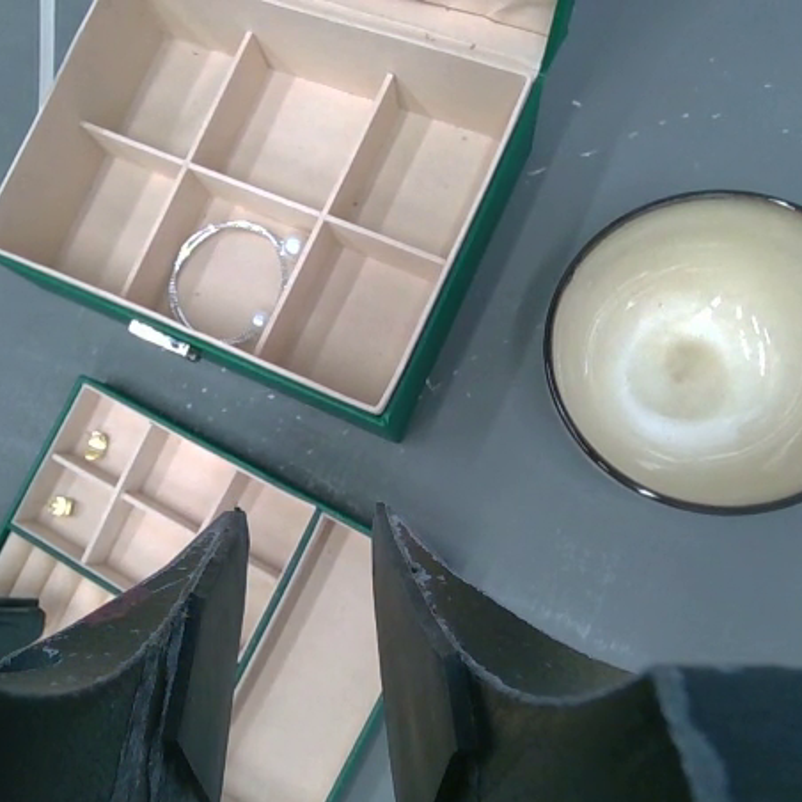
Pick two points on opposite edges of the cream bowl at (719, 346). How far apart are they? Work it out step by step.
Actual span ≈ 12.7 cm
Edge pixels: (719, 192), (719, 511)
Apparent span = 511 - 192 = 319 px
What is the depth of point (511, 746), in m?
0.047
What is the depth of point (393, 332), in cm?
35.6
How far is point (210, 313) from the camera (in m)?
0.374
